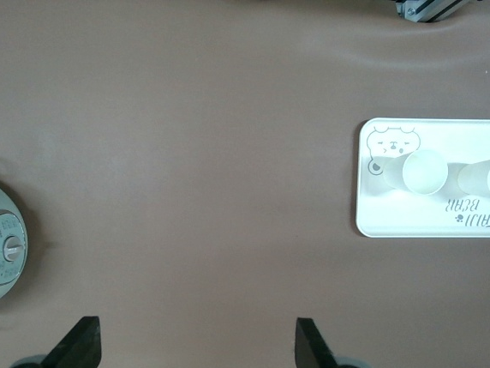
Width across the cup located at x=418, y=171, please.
69 mm.

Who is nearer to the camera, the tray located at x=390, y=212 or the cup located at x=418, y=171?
The cup.

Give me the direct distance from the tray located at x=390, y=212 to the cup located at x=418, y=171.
107 mm.

